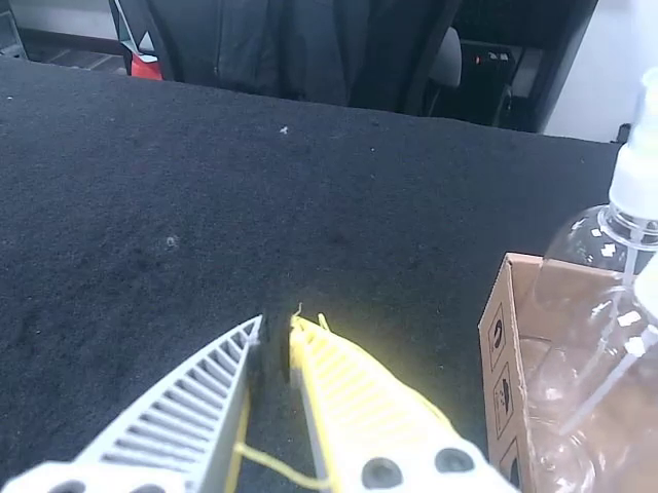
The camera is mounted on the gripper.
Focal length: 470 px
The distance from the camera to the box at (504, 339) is 19.4 cm.
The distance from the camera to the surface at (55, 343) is 21.9 cm.
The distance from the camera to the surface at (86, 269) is 25.2 cm.
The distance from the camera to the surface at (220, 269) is 25.7 cm.
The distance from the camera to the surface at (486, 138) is 36.9 cm.
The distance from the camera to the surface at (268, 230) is 28.1 cm.
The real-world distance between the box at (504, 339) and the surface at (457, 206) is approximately 13.0 cm.
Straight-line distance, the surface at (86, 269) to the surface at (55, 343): 4.6 cm.
